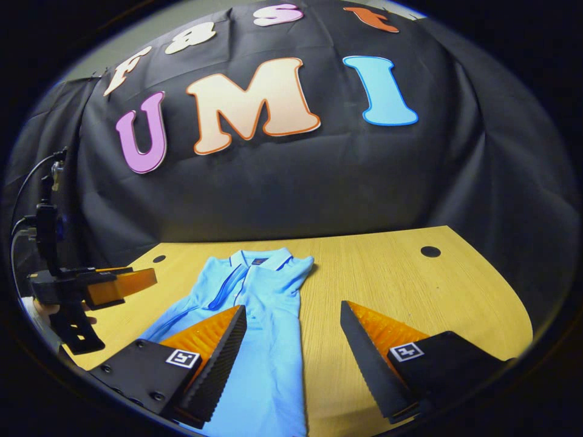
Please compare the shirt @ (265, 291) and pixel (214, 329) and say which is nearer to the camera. Pixel (214, 329) is closer.
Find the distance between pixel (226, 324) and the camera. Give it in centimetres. I'd estimate 10.7 centimetres.
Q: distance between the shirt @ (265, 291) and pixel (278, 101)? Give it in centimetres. Around 53.5 centimetres.
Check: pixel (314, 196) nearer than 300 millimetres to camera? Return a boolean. false
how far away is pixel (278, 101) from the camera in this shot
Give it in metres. Roughly 0.433 metres.
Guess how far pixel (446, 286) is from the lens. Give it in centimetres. Its depth is about 28.0 centimetres.
